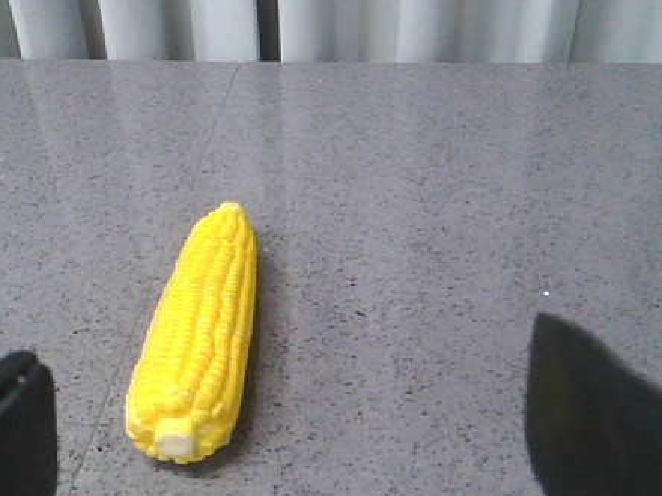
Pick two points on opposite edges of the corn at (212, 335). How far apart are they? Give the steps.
Actual size ≈ 4.7 cm
Endpoints: (153, 318), (248, 346)
Size in pixels = √((248 - 153)² + (346 - 318)²) = 99 px
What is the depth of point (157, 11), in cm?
72.7
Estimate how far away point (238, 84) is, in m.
0.667
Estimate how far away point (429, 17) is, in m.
0.689
